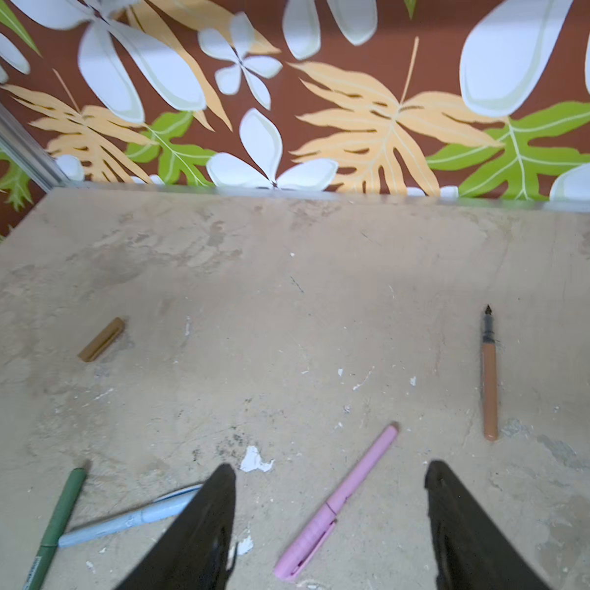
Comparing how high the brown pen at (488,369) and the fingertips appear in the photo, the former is higher.
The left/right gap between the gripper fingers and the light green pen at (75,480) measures 237 millimetres left.
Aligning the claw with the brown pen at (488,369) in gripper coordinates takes 148 millimetres right and 106 millimetres down.
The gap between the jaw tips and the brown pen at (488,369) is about 253 millimetres.
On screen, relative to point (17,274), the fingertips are lower.
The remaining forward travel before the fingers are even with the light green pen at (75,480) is 147 millimetres.
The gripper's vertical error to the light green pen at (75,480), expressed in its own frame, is 202 millimetres down.
